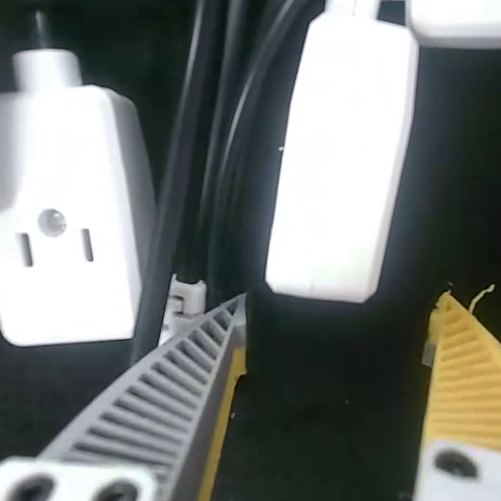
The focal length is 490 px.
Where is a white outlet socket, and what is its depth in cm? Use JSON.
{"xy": [57, 227], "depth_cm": 9.4}
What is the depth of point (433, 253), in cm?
12.0
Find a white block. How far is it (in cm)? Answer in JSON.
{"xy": [338, 162], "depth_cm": 8.2}
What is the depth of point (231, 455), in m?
0.135
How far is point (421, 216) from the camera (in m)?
0.117
